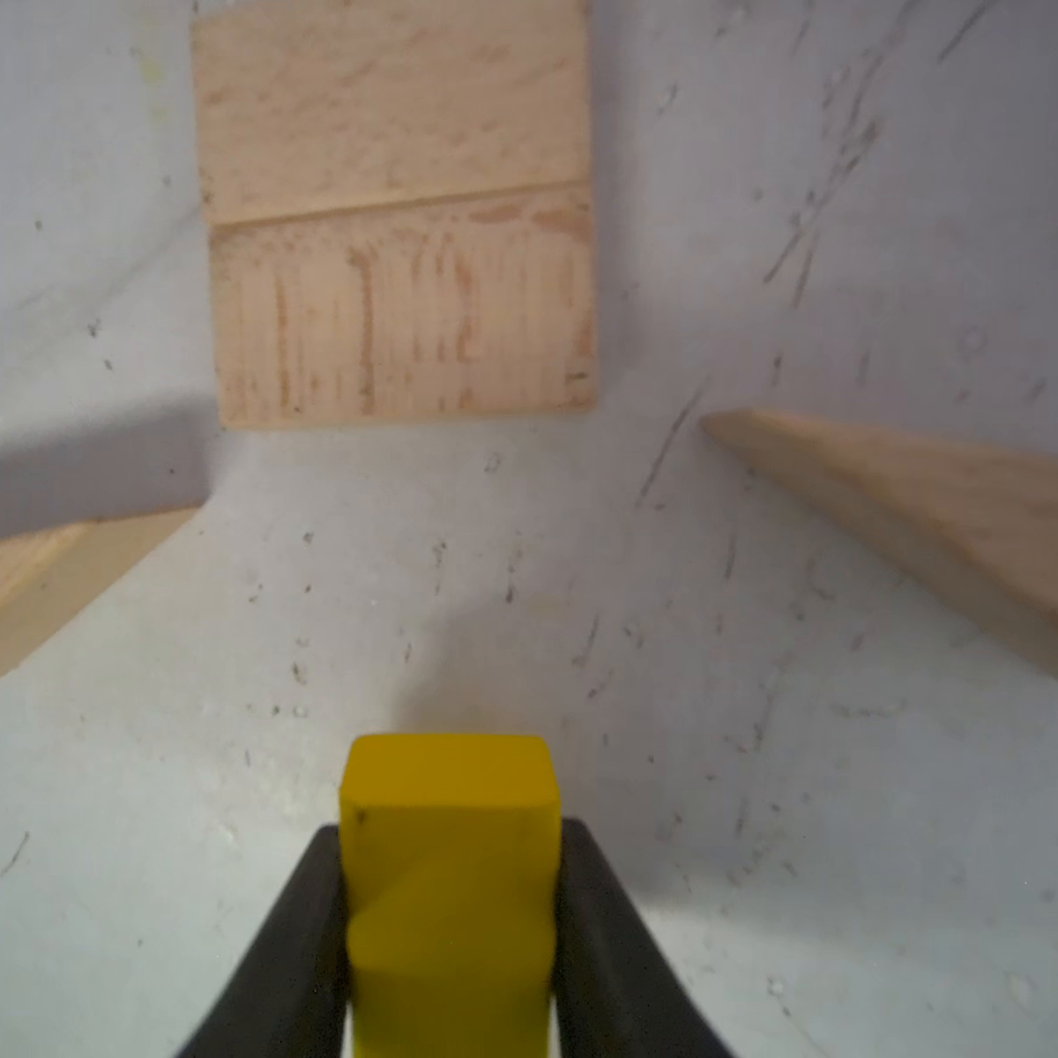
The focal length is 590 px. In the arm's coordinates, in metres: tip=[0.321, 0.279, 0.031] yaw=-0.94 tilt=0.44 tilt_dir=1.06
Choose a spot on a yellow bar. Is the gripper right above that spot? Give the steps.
Yellow bar: at (446, 786)
Going straight down, the gripper lands at: (449, 858)
Gap right in the image ≈ 0.002 m
Gap up in the image ≈ 0.017 m
Image right, in the arm's axes = (cos(yaw), sin(yaw)) = (cos(-0.94), sin(-0.94)) = (0.590, -0.808)
Image up, in the arm's axes = (-sin(yaw), cos(yaw)) = (0.808, 0.590)
Move = gap right × image right + gap up × image up = 0.002 × (0.590, -0.808) + 0.017 × (0.808, 0.590) = (0.015, 0.008) m
Goal = tip + move = (0.321, 0.279) + (0.015, 0.008) = (0.336, 0.287) m
Distance to move = √(0.015² + 0.008²) = 0.017 m
Lined up (within 0.02 m)? 0.017 < 0.02, so yes
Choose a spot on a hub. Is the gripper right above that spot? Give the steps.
Hub: at (401, 219)
Going straight down, the gripper lands at: (449, 858)
Gap right in the image ≈ -0.007 m
Gap up in the image ≈ 0.092 m
Image right, in the arm's axes = (cos(yaw), sin(yaw)) = (cos(-0.94), sin(-0.94)) = (0.590, -0.808)
Image up, in the arm's axes = (-sin(yaw), cos(yaw)) = (0.808, 0.590)
Move = gap right × image right + gap up × image up = -0.007 × (0.590, -0.808) + 0.092 × (0.808, 0.590) = (0.070, 0.060) m
Goal = tip + move = (0.321, 0.279) + (0.070, 0.060) = (0.391, 0.339) m
Distance to move = √(0.070² + 0.060²) = 0.092 m
Lined up (within 0.02 m)? 0.092 ≥ 0.02, so no
